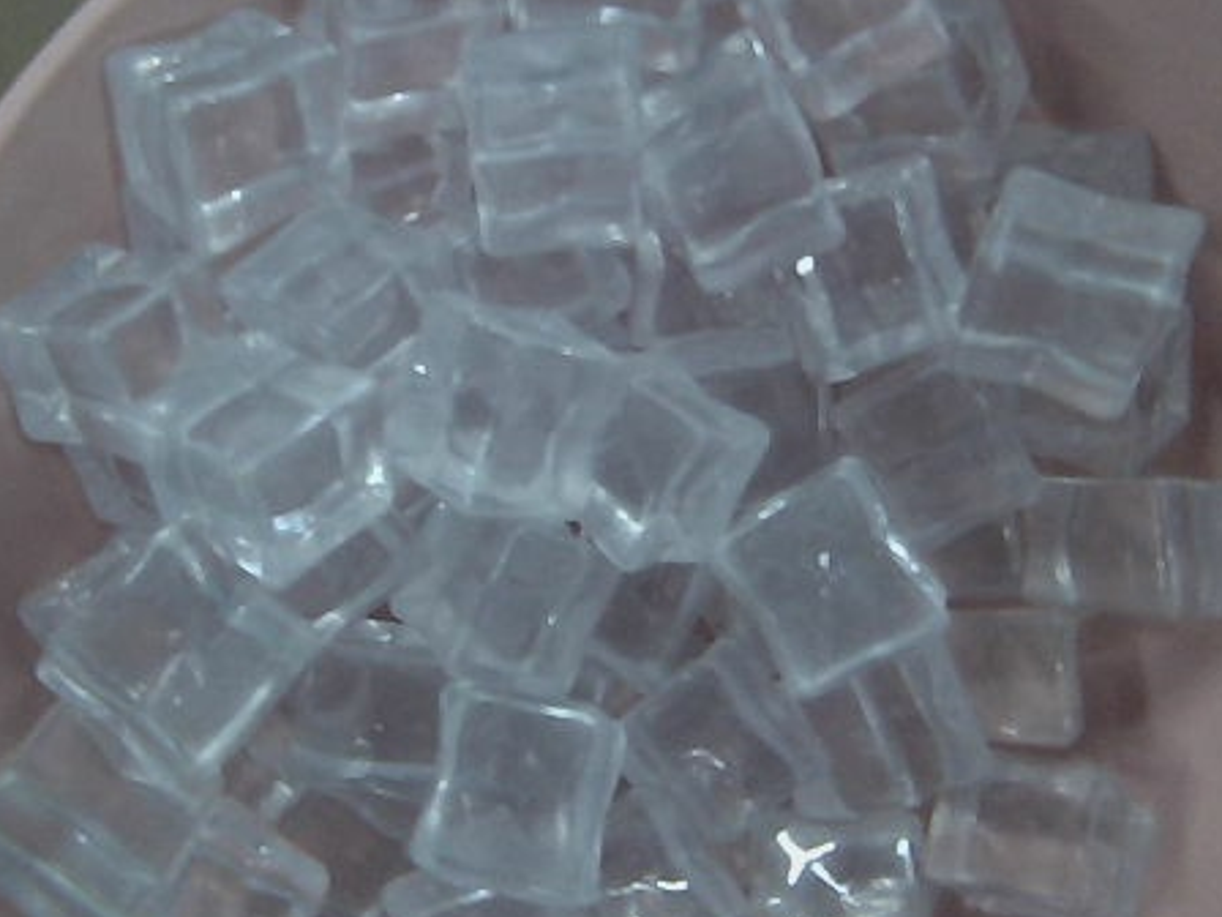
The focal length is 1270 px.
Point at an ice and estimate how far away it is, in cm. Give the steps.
Pixel: (511, 822)
Endpoints: (501, 891), (535, 703)
Size in the image = √((535 - 501)² + (891 - 703)²) = 191 px
Actual size ≈ 2.6 cm
Depth = focal length × actual size / size in the image = 1270 × 2.6 / 191 = 17.3 cm
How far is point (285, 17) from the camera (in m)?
0.17
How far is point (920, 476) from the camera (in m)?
0.18
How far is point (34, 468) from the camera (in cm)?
18.0
